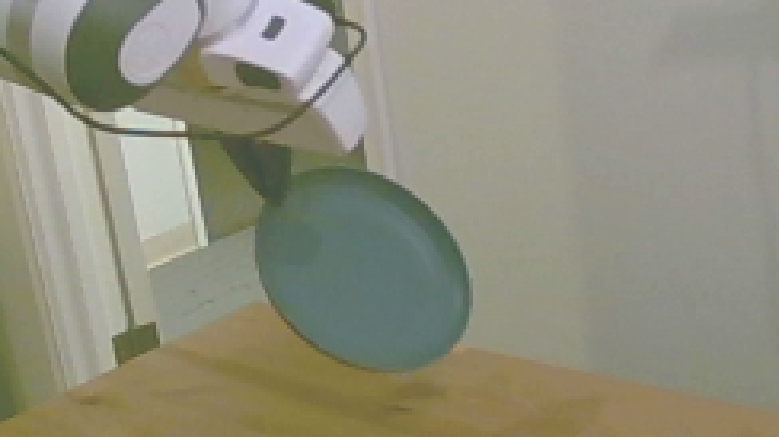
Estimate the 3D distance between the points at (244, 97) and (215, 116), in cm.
4.2
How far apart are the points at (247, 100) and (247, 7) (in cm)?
8.5
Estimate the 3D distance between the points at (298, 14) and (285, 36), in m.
0.02
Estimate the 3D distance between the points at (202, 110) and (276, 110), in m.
0.07
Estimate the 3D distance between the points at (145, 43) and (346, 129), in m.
0.18
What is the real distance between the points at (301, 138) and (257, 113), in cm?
3.7
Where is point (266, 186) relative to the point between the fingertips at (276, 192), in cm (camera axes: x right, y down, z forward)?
-0.4, -0.6, -2.5
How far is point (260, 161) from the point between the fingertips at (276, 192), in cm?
5.8
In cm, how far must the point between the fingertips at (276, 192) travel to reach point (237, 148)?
6.8
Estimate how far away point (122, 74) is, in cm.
73.9
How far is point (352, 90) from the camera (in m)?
0.88
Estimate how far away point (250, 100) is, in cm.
89.7
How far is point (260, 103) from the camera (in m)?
0.89
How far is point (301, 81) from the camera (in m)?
0.84
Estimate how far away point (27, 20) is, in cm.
72.8
